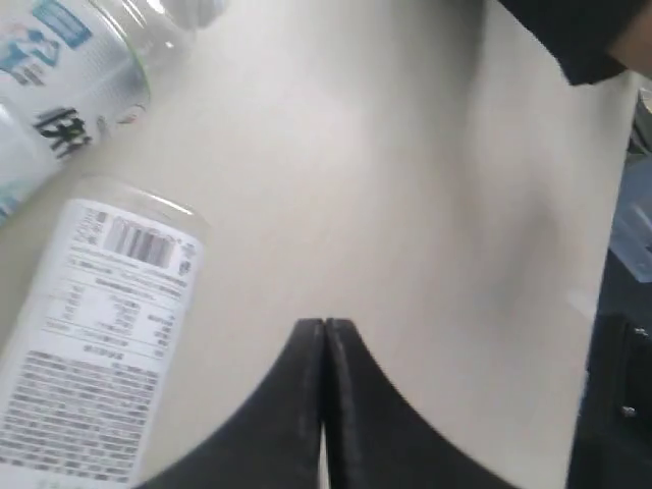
1. is the flower-label bottle at (98, 345) more distant from the lens than the dark shapes at (616, 408)
No.
2. Estimate the distance from the camera to the spot at pixel (522, 245). I need it in centimeters. Just the number.
42.2
3. is the spot at pixel (121, 377) closer than 8.3 cm to the camera
No.
4. Can you tell how far the spot at pixel (397, 329) is from the camera? I need it in centimeters. Just the number.
33.7
5. Measure the straight-line distance from the dark shapes at (616, 408) to the spot at pixel (448, 454). I need it in centimeters. Just the number.
39.9
6. Depth to the spot at pixel (448, 454), please. I need it in centimeters. Just the number.
6.7
7. The spot at pixel (59, 93) or the spot at pixel (347, 219): which one is nearer the camera?
spot at pixel (59, 93)
